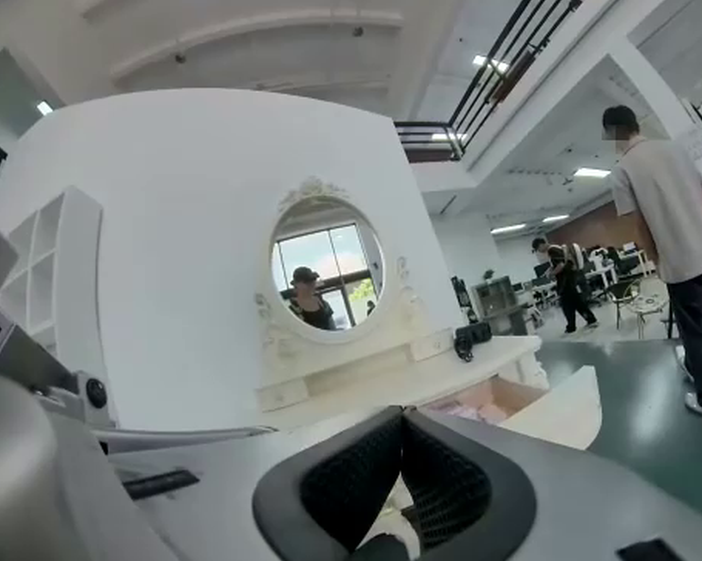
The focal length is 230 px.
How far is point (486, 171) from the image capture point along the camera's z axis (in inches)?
101.02

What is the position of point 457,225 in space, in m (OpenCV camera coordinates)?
(1.946, -1.050, 3.969)

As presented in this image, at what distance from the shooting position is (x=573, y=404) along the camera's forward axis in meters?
0.25

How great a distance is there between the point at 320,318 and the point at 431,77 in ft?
15.81

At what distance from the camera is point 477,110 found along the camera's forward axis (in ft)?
8.49

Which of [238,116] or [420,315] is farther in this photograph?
[238,116]

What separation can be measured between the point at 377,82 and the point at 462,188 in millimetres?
2864

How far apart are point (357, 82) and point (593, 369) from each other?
17.204 feet

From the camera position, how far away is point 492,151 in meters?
2.33

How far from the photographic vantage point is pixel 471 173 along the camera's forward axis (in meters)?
2.86

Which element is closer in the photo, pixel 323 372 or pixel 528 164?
pixel 323 372

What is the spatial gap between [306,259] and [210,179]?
22.35 inches

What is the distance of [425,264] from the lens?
969 millimetres

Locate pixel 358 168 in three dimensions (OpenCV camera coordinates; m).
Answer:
(0.022, -0.527, 1.053)

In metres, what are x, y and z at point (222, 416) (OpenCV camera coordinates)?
(-0.471, 0.467, 0.733)

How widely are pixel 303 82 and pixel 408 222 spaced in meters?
4.51

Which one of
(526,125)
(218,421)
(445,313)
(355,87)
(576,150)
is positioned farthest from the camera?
(355,87)

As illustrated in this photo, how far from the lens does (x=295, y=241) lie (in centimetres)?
99.2

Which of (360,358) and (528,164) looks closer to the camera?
(360,358)

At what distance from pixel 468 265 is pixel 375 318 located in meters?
3.55

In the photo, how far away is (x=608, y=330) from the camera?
1.91m

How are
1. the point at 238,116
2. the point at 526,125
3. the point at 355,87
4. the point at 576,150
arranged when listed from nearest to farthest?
the point at 238,116
the point at 526,125
the point at 576,150
the point at 355,87

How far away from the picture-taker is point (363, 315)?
36.69 inches
